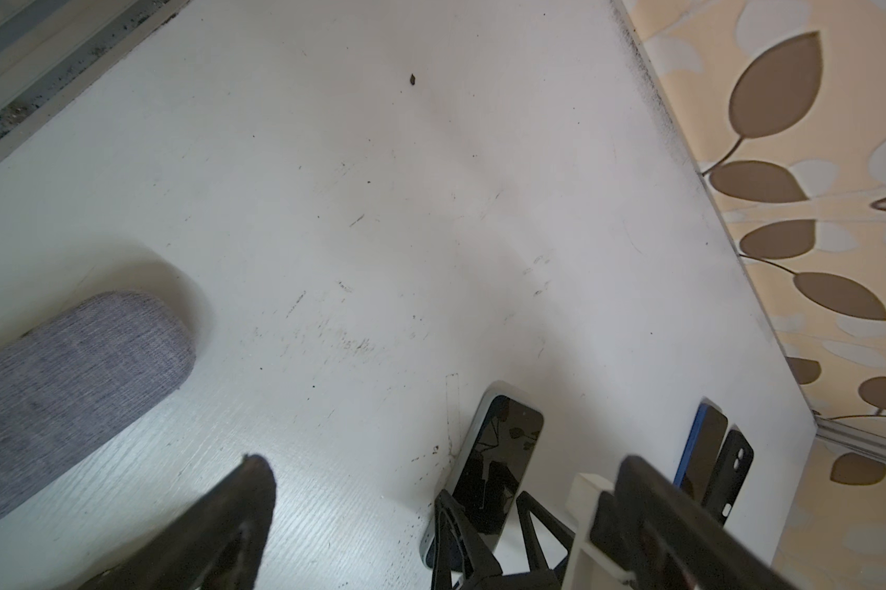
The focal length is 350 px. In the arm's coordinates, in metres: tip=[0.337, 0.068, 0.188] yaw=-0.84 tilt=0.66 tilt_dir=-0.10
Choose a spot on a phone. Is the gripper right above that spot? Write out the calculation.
Phone: at (484, 480)
Spot straight below the gripper: (316, 345)
Gap right in the picture ≈ 0.142 m
Gap up in the picture ≈ -0.130 m
Picture right, in the arm's axes = (cos(yaw), sin(yaw)) = (cos(-0.84), sin(-0.84)) = (0.667, -0.745)
Picture up, in the arm's axes = (-sin(yaw), cos(yaw)) = (0.745, 0.667)
Move = gap right · picture right + gap up · picture up = 0.142 · (0.667, -0.745) + (-0.130) · (0.745, 0.667) = (-0.002, -0.193) m
New position = tip + move = (0.337, 0.068) + (-0.002, -0.193) = (0.335, -0.125) m
Length of the move = √((-0.002)² + (-0.193)²) = 0.193 m
Lined up (within 0.02 m)? 0.193 ≥ 0.02, so no
